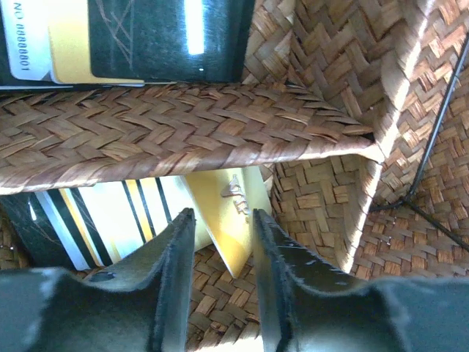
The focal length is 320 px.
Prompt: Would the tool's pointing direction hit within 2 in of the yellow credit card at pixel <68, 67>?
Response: no

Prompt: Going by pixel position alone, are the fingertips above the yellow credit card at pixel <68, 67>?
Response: no

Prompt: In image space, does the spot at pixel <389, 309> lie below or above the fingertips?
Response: below

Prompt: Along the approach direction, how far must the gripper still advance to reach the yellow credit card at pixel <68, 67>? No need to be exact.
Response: 4 cm

